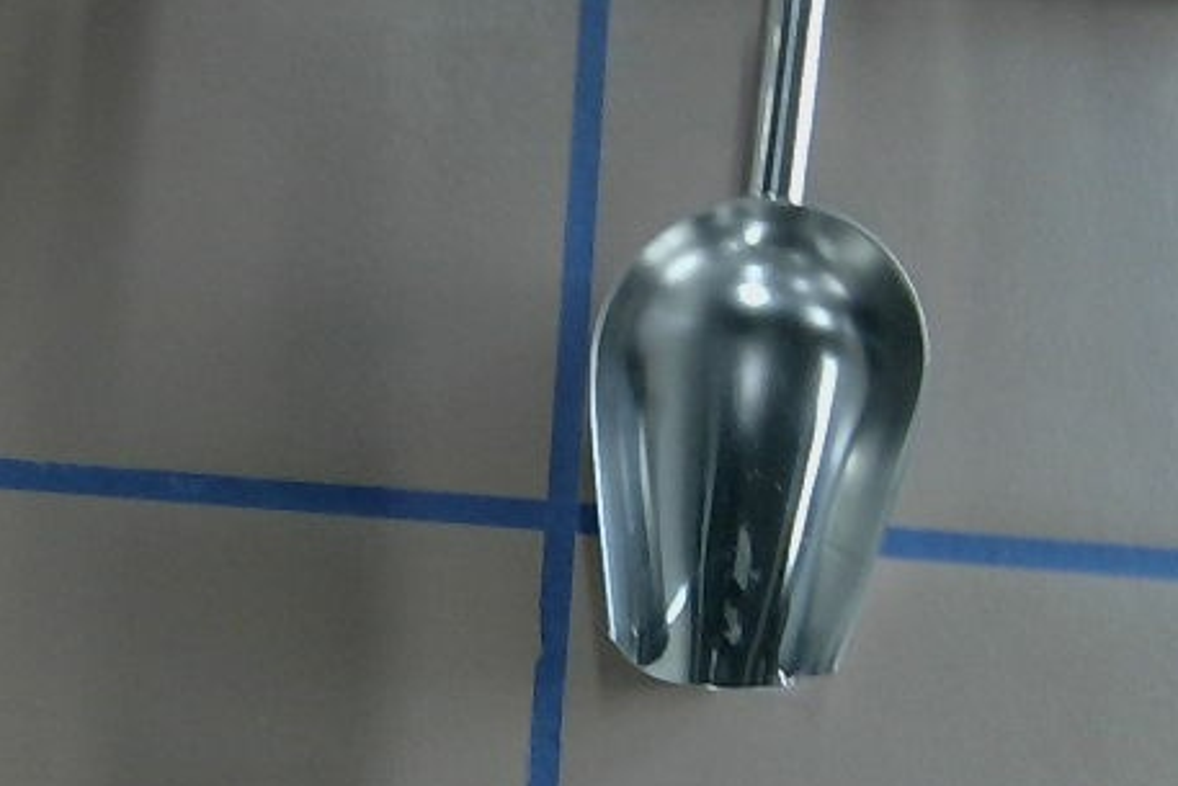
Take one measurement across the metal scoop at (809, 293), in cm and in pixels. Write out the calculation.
True size ≈ 8.4 cm
Endpoints: (638, 255), (922, 318)
Size in pixels = √((922 − 638)² + (318 − 255)²) = 291 px
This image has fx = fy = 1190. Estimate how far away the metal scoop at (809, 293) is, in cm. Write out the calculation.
Distance from the camera = focal length × true size ÷ size in pixels = 1190 × 8.4 ÷ 291 = 34.4 cm
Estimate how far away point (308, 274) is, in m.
0.395
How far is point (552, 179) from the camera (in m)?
0.397
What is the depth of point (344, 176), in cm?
39.9
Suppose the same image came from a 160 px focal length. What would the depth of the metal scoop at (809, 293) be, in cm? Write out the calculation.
Distance from the camera = focal length × true size ÷ size in pixels = 160 × 8.4 ÷ 291 = 4.6 cm
